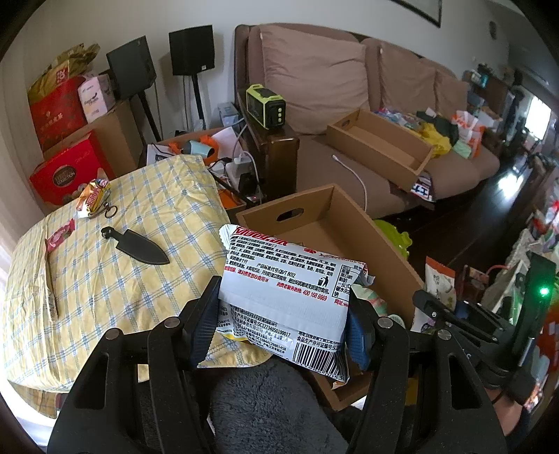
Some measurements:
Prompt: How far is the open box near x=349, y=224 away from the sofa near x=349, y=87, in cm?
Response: It comes to 70.9 cm.

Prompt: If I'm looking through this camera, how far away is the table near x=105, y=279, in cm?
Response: Its depth is about 21.7 cm.

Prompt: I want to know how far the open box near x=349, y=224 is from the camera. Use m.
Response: About 0.468 m.

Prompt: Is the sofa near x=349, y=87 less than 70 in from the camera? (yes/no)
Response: yes

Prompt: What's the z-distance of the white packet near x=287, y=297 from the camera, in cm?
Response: Maybe 9.3 cm.

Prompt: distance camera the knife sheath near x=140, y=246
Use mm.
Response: Roughly 250 mm.

